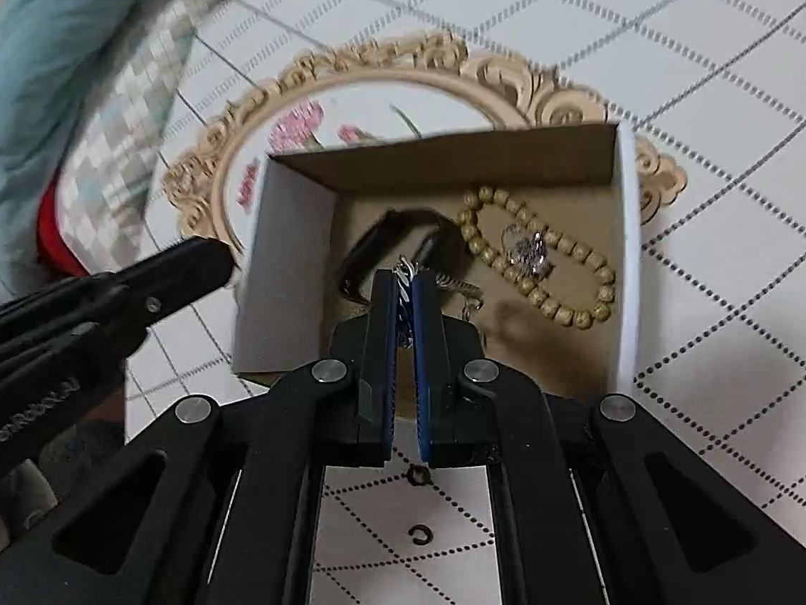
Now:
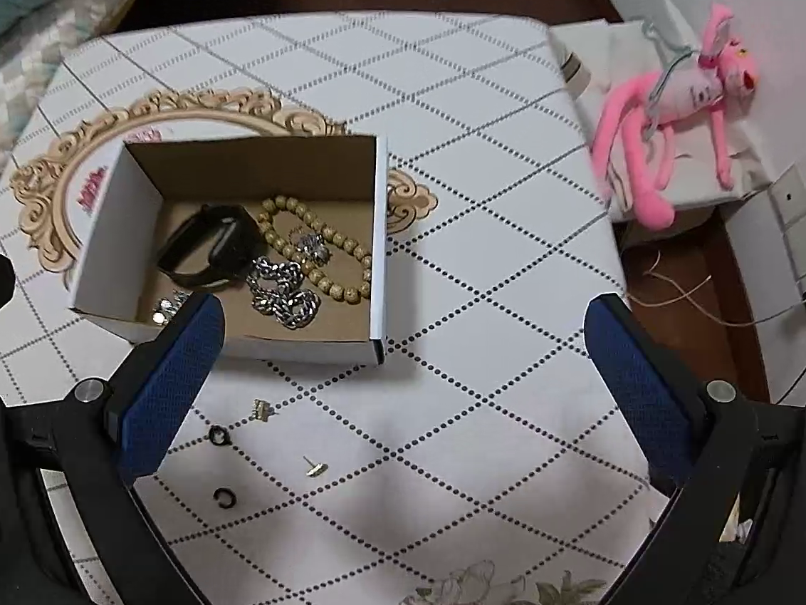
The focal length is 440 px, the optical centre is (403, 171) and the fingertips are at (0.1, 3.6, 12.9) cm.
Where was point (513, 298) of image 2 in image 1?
[768, 313]
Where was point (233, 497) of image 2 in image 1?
[429, 534]
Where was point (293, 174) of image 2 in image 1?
[502, 162]
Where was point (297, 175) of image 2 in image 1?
[507, 163]
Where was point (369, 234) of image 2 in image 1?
[611, 240]
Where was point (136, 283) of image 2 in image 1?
[313, 308]
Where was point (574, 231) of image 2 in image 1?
out of view
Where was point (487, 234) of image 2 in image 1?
[745, 224]
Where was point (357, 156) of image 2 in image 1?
[590, 147]
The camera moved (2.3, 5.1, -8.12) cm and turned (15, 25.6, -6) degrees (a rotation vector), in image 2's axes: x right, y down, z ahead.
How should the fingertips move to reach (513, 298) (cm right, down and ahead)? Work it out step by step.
Match in image 1: (768, 313)
Lens distortion: too large to triangulate
Depth ≈ 27.3 cm
Right of the camera ≈ 7.2 cm
Down from the camera ≈ 8.3 cm
From the fingertips = (right, down, depth) - fingertips = (7.2, 8.3, 27.3) - (0.1, 3.6, 12.9) = (7.1, 4.7, 14.4) cm
Would closing now pinch that exact spot? no
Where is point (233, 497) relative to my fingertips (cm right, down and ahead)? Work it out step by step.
Match in image 1: (429, 534)
Lens distortion: too large to triangulate
Depth ≈ 19.3 cm
Right of the camera ≈ -10.1 cm
Down from the camera ≈ 19.3 cm
From the fingertips = (right, down, depth) - fingertips = (-10.1, 19.3, 19.3) - (0.1, 3.6, 12.9) = (-10.2, 15.7, 6.4) cm
Would closing now pinch that exact spot? no
